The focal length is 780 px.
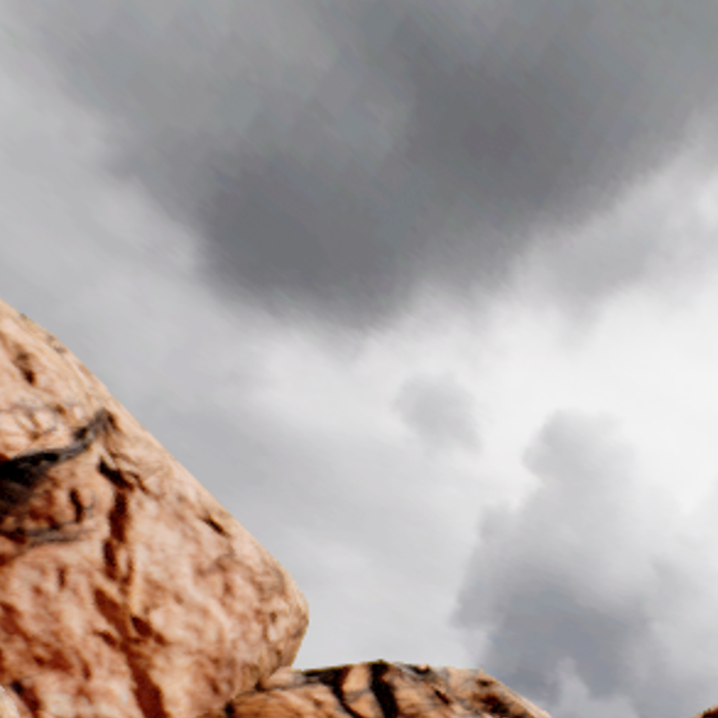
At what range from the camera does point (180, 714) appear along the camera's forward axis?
33.3 meters

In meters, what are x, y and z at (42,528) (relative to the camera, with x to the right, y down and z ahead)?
(-12.74, 7.22, 33.52)

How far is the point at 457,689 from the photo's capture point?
138ft

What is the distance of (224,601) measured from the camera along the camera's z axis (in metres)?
37.6

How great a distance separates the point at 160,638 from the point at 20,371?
1235cm

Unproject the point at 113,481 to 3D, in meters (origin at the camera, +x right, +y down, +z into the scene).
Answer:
(-10.63, 5.74, 36.17)

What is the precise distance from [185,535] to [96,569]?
15.3 feet

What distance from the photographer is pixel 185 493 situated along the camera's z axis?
38945 mm

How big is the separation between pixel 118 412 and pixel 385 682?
1833 cm

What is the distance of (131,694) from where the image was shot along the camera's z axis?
32492 millimetres

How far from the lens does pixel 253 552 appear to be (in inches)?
1592

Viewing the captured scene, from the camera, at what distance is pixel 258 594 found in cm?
3932

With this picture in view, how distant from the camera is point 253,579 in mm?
39500

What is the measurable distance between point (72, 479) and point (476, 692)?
24.1 metres

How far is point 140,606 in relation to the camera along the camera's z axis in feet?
113

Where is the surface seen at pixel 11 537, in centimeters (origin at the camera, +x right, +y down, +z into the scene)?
(-1363, 742, 3266)
